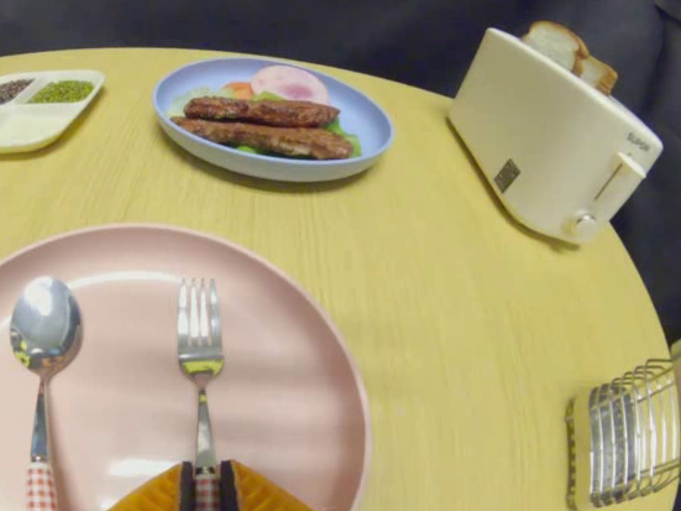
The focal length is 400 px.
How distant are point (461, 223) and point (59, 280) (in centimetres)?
30.0

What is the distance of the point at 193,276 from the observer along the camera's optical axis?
194 millimetres

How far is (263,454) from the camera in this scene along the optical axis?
0.146m

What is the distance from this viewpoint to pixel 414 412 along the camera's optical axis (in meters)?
0.191

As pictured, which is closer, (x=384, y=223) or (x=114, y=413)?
(x=114, y=413)

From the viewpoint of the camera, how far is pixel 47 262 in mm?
158

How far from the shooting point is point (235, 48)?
0.548m

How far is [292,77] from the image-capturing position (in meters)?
0.378

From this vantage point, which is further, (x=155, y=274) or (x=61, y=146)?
(x=61, y=146)

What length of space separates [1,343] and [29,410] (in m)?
0.042

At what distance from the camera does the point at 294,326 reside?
0.614 feet

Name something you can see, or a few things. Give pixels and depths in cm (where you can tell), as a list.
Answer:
- metal fork (200,335): 17.2 cm
- spoon (43,335): 13.7 cm
- wire cutlery holder (643,425)
- white toaster (549,146)
- pink plate (284,386): 17.2 cm

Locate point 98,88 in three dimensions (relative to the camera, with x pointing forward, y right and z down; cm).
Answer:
(28.8, -20.5, -18.8)

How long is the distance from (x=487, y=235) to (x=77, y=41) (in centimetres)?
65.7

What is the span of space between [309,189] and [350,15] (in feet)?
1.537

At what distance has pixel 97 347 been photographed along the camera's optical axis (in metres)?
0.152

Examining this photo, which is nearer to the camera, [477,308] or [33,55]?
[477,308]

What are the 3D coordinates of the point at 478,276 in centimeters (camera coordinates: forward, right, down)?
(29.1, 10.7, 1.5)
